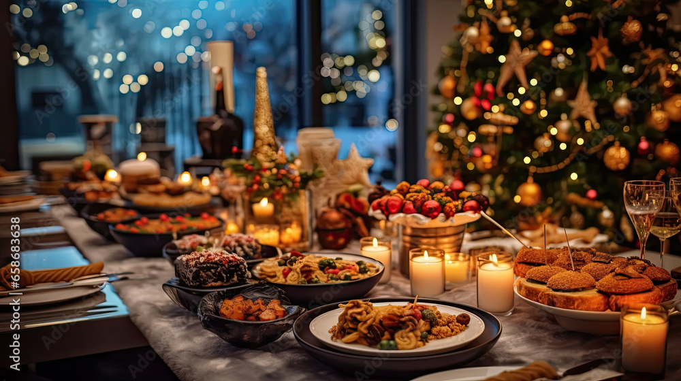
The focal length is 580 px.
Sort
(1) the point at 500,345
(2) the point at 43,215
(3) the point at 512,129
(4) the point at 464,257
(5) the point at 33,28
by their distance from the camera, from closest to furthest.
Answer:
1. (1) the point at 500,345
2. (4) the point at 464,257
3. (2) the point at 43,215
4. (3) the point at 512,129
5. (5) the point at 33,28

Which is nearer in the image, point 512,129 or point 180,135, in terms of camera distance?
point 512,129

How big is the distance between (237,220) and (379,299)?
35.5 inches

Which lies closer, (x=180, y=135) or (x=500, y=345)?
(x=500, y=345)

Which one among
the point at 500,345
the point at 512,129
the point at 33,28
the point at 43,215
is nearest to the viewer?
the point at 500,345

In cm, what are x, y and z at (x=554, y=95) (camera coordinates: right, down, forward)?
(139, -62, 373)

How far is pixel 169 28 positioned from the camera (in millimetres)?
4609

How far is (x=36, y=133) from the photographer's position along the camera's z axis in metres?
4.29

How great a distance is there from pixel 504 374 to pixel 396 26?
483 cm

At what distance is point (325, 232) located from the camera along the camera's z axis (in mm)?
2018

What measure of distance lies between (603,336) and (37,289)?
4.56 feet

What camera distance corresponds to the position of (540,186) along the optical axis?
358cm

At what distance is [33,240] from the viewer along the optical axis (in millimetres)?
2328

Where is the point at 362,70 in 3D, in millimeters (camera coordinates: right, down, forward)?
(211, -1146, 5484)

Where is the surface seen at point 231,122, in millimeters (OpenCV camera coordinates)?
(-472, -294, 2500)

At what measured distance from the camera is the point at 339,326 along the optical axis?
114 cm

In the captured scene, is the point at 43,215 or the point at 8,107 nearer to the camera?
the point at 43,215

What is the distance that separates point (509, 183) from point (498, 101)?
1.67 feet

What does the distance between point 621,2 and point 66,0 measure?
3.78m

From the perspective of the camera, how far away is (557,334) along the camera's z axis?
4.14 feet

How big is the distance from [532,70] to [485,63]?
0.39 meters

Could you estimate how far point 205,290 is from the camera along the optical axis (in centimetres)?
136

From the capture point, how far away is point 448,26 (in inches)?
211
